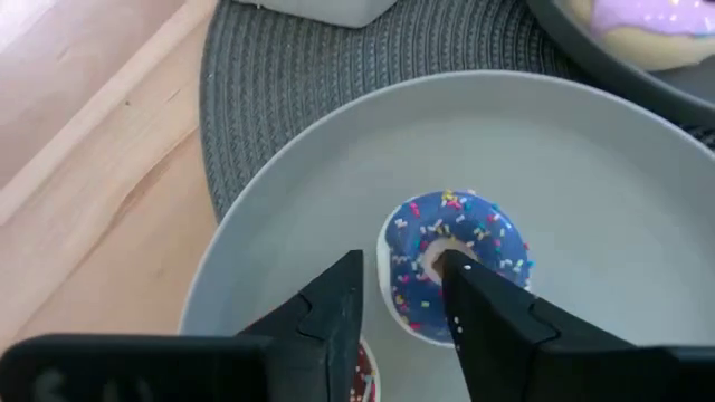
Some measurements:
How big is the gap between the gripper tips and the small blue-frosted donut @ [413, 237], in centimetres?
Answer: The gap is 1.1 centimetres.
